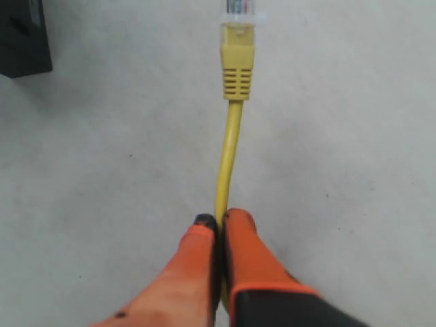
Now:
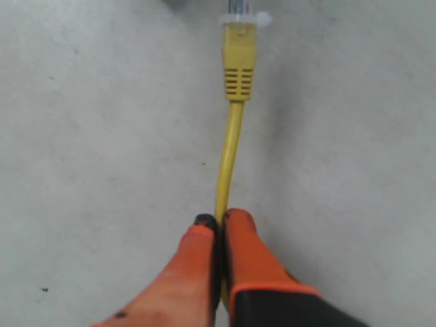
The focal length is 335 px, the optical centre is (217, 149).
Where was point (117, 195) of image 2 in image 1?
[47, 183]
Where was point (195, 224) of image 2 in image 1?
on the gripper
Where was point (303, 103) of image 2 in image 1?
[220, 106]
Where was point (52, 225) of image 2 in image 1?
out of view
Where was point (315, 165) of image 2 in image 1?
hidden
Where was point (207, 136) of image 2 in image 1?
[135, 131]
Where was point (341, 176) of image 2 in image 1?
[250, 169]
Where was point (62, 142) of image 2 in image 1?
out of view
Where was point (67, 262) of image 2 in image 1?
out of view
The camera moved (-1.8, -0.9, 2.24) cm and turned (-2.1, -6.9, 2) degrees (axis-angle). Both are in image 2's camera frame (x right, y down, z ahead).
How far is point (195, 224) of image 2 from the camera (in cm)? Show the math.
In image 1: it moves with the camera, so can't triangulate
Estimated depth ~ 10.7 cm
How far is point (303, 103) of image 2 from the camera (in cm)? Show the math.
In image 1: (220, 106)
Lens distortion: small
Without the rotation = (220, 106) rotated by (2.1, 6.9, -2) degrees = (259, 92)
Shift in x = 259 - 303 = -44 px
Pixels from centre = 259 - 217 = 42 px
Depth = (focal length * move right - pixels from centre * move ahead) / shift = (335 * (-1.8) - 42 * 2.24) / (-44) = (-603 - 94.08) / (-44) = -697.08 / (-44) = 15.8 cm
